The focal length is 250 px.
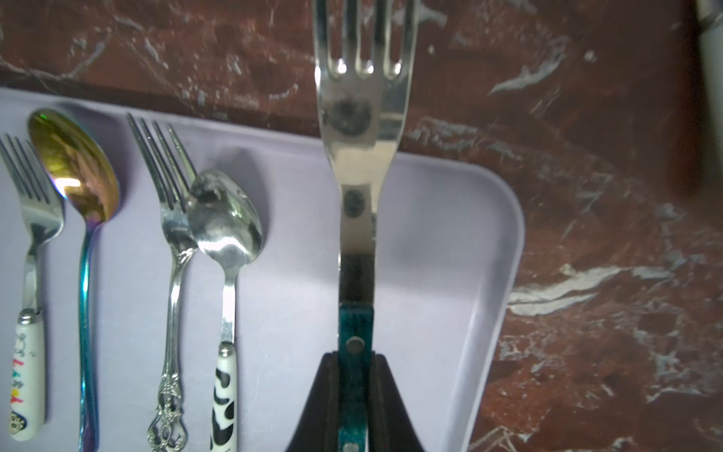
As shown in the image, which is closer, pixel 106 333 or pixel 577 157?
pixel 577 157

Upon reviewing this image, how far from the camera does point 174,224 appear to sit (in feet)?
0.455

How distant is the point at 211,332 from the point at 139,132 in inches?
4.33

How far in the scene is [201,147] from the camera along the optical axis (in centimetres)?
13.2

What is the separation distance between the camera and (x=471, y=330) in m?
0.145

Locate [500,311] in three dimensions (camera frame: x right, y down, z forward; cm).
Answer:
(7.7, 4.4, 13.5)

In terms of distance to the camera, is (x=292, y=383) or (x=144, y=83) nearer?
(x=144, y=83)

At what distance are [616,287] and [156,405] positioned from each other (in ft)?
0.945

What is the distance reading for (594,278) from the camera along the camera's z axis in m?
0.141

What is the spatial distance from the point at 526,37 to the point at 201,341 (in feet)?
0.763

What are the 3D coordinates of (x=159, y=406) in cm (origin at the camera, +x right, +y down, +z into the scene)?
(-12.5, 11.0, 16.2)

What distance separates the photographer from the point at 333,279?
14.4cm

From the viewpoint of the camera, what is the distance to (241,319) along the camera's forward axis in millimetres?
151

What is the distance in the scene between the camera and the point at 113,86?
0.130 metres

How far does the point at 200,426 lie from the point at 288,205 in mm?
152

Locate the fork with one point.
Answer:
(364, 117)

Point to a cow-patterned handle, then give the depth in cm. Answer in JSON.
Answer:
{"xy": [224, 407], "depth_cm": 15.1}

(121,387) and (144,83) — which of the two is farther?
(121,387)

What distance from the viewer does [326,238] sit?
0.457 ft
